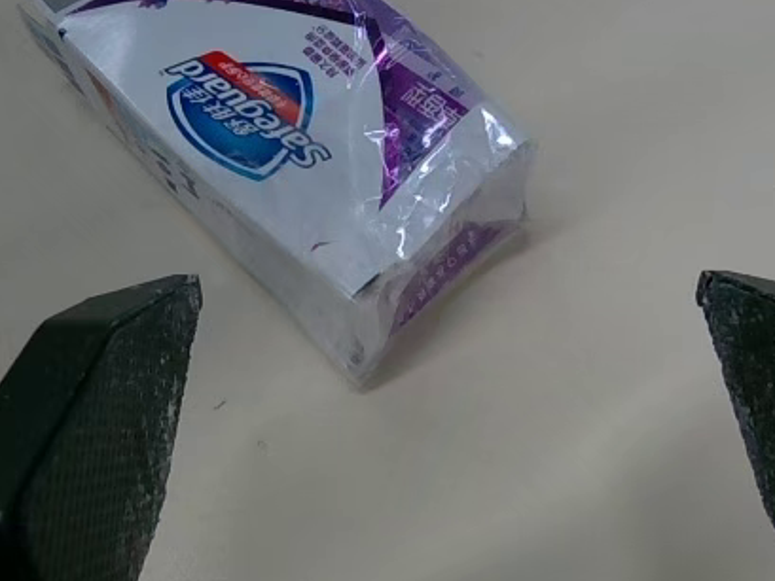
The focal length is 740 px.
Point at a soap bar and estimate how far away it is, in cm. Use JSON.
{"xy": [343, 158], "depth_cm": 14.3}
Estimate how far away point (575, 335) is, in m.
0.15
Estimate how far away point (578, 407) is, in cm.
14.4
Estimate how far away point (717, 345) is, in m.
0.10
